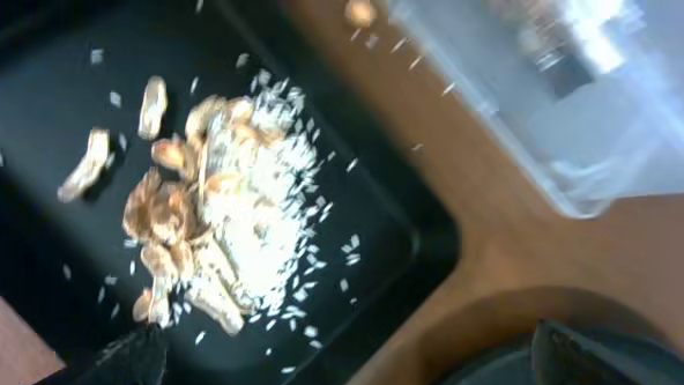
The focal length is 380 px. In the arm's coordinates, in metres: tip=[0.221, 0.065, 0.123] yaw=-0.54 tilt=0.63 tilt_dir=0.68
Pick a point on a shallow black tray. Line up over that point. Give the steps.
Shallow black tray: pixel (46, 90)
Where the gripper would land: (294, 294)
Error right in the image: about -0.139 m
Error up in the image: about 0.110 m
Image right, in the arm's axes = (cos(yaw), sin(yaw)) = (cos(-0.54), sin(-0.54)) = (0.858, -0.514)
Image up, in the arm's axes = (-sin(yaw), cos(yaw)) = (0.514, 0.858)
Move = error right * image right + error up * image up = -0.139 * (0.858, -0.514) + 0.110 * (0.514, 0.858) = (-0.063, 0.166) m
New position = tip + move = (0.221, 0.065) + (-0.063, 0.166) = (0.158, 0.231) m
Length of the move = sqrt((-0.063)^2 + 0.166^2) = 0.178 m
Already lined up (within 0.02 m)? 0.178 >= 0.02, so no
